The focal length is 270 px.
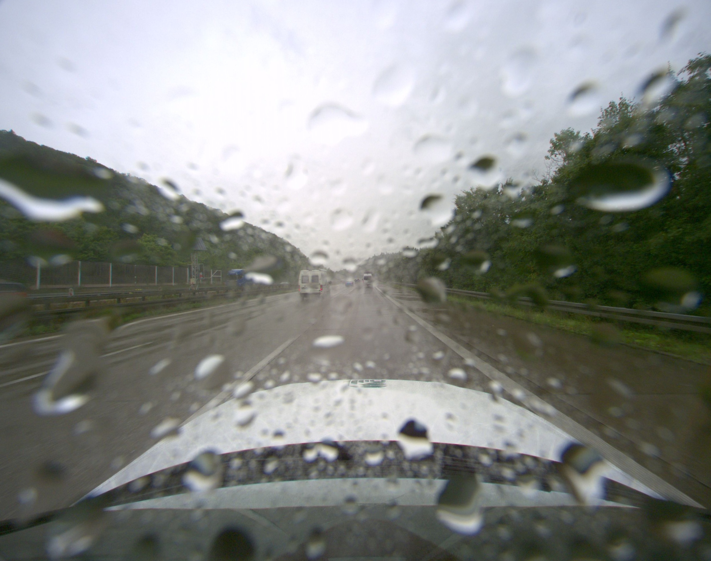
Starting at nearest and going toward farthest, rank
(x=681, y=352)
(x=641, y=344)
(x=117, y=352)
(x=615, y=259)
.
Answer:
(x=681, y=352) → (x=641, y=344) → (x=117, y=352) → (x=615, y=259)

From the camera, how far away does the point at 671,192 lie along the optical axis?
8.88 m

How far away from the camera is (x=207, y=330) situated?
876 cm

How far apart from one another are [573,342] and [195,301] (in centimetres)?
1893

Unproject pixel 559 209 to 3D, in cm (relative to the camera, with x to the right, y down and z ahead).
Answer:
(959, -331, 1283)

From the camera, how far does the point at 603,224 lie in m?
11.9

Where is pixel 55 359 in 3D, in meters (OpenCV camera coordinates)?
(-6.44, 1.67, 5.62)

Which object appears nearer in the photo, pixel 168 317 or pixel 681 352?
pixel 681 352

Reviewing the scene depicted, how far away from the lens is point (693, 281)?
319 inches

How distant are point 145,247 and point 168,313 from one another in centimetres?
4542

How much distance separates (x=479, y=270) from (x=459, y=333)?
56.7 feet

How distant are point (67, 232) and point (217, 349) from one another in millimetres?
43771

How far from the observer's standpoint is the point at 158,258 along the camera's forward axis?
49.4m

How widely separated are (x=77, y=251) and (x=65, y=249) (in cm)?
128

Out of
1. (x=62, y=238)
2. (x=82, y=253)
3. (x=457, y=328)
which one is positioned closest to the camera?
(x=457, y=328)

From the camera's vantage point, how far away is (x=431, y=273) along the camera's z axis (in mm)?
39527

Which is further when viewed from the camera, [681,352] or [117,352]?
[117,352]

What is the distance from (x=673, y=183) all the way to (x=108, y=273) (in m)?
53.4

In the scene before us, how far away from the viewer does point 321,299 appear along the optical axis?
20.0 meters

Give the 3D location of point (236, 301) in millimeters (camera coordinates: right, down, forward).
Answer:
(-9981, 1816, 21420)

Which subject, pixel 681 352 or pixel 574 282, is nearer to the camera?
pixel 681 352

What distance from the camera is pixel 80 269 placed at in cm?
3373

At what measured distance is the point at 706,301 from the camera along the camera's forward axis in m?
8.05
